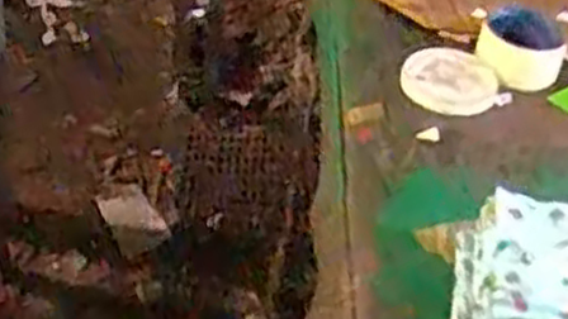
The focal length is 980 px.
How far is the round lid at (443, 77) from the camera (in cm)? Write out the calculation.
Edge pixels: (398, 80), (498, 80)
True size ≈ 10.1 cm
Size in pixels = 498 - 398 = 100 px
Distance = focal length * true size / size in pixels = 980 * 10.1 / 100 = 99.0 cm
